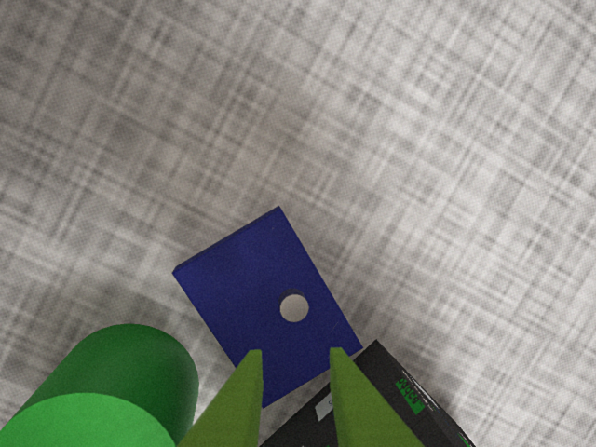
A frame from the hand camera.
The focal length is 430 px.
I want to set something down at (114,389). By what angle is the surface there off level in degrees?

90

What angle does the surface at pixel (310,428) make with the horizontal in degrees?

90

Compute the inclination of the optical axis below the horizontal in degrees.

79

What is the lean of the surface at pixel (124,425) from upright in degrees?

90

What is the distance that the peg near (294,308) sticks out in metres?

0.008

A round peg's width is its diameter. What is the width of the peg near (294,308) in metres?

0.011

